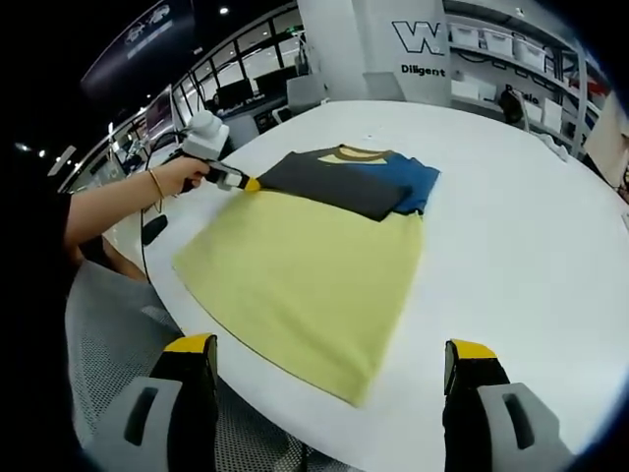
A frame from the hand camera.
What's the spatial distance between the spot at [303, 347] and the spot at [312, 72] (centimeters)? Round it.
270 cm.
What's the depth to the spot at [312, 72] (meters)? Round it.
1.80 m.
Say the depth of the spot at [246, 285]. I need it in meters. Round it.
0.25 m.
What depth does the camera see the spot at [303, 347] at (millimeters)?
186 mm.
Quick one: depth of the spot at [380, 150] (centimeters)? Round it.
43 cm.
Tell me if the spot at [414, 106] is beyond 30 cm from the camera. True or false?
True.
